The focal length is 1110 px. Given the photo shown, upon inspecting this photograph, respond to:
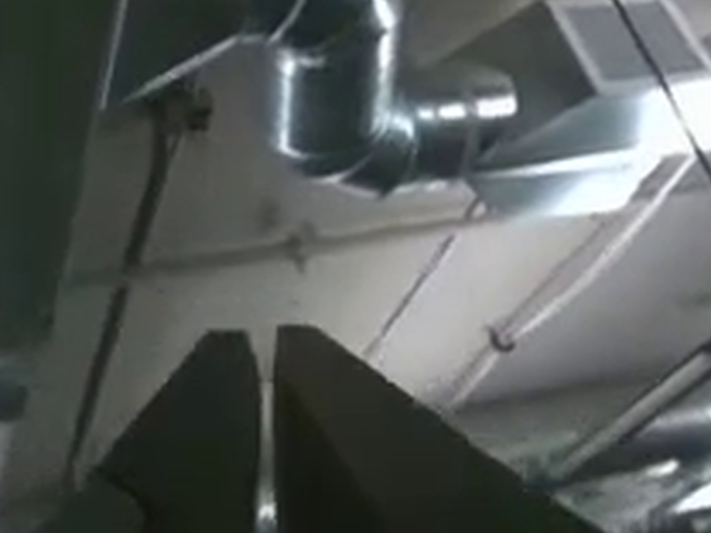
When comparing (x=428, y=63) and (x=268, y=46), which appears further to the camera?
(x=428, y=63)

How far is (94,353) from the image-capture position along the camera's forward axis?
439.3cm

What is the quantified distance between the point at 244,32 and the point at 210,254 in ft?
6.075

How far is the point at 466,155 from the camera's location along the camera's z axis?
2.947m

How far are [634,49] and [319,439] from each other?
10.007 feet

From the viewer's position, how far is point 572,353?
5.471 m

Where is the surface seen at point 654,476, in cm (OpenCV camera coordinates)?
(124.9, 89.1, 513.3)

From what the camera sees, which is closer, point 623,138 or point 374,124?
point 374,124

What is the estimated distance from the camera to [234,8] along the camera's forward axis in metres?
2.186

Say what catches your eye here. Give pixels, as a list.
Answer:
- ceiling (264,415)

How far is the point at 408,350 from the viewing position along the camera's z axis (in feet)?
16.827

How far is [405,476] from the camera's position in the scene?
0.252 feet

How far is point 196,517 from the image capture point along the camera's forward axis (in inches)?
2.67

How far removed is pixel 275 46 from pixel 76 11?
1.721 feet

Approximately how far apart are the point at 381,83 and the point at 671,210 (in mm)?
2312

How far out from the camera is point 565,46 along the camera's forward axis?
2912 mm

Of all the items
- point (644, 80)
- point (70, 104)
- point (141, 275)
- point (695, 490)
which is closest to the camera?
point (70, 104)

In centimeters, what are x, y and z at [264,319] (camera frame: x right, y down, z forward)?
(-38.4, 21.2, 456.4)
